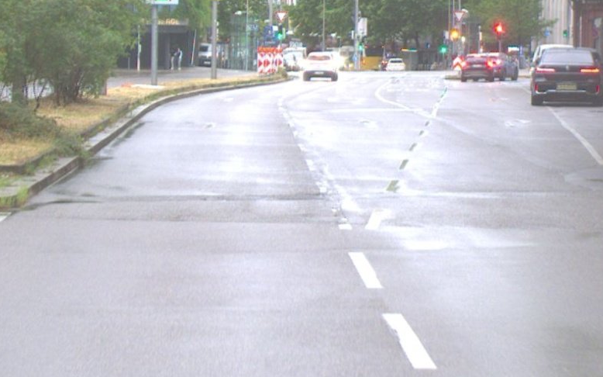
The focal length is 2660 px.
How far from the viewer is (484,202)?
90.5 ft

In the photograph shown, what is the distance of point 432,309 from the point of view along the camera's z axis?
55.3ft

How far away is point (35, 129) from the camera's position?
125 feet

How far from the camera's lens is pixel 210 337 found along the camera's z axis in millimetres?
14851

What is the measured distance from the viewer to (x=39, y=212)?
26.4 meters

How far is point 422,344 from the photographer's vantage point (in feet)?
48.5

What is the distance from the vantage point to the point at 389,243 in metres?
22.0

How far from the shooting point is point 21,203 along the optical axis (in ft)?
90.4

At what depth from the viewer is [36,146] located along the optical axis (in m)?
34.8
